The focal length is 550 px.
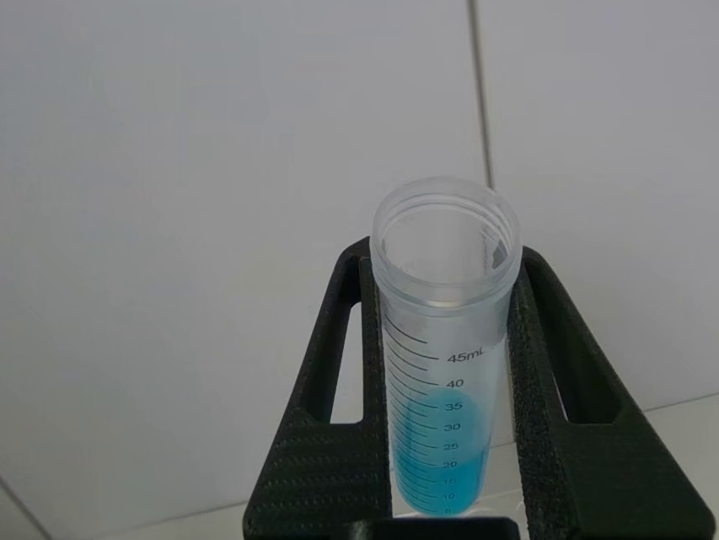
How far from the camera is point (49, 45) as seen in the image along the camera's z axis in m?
0.298

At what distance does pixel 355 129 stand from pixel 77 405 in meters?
0.305

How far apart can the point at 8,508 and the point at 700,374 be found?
0.627m

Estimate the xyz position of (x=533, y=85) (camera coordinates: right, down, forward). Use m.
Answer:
(0.105, -0.110, 0.319)

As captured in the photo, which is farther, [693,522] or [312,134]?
[312,134]

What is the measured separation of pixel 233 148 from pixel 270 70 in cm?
5.2

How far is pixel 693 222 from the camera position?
1.219ft

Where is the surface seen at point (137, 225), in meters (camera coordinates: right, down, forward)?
(-0.138, -0.028, 0.352)

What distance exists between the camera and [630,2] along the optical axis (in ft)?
0.977

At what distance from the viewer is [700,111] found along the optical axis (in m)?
0.332

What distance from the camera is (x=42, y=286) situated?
0.373 metres

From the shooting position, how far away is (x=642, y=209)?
0.365 m

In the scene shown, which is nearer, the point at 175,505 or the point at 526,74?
the point at 526,74

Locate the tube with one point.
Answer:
(445,377)

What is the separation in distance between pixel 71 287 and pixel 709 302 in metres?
0.468

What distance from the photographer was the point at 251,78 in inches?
12.17

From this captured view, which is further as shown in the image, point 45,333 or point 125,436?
point 125,436

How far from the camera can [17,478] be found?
1.592ft
